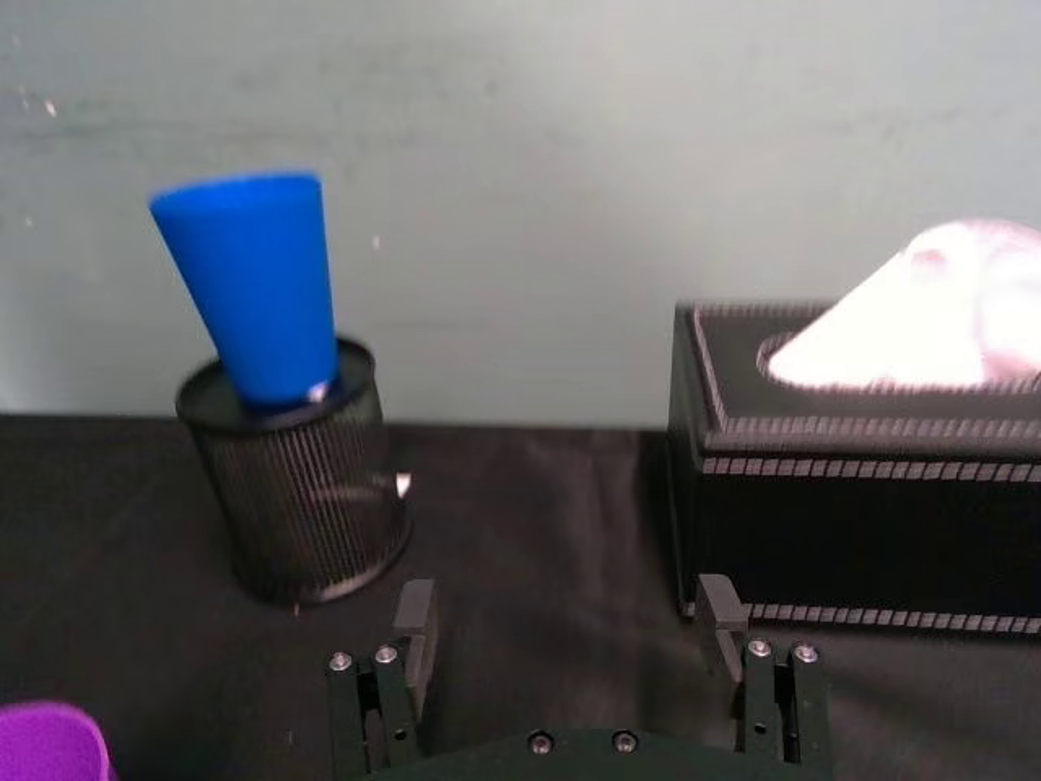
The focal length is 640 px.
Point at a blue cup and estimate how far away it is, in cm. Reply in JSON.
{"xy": [244, 236], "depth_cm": 22.2}
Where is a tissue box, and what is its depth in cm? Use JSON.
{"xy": [884, 508], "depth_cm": 22.3}
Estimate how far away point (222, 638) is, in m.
0.276
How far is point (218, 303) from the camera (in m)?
0.237
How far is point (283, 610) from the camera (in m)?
0.288
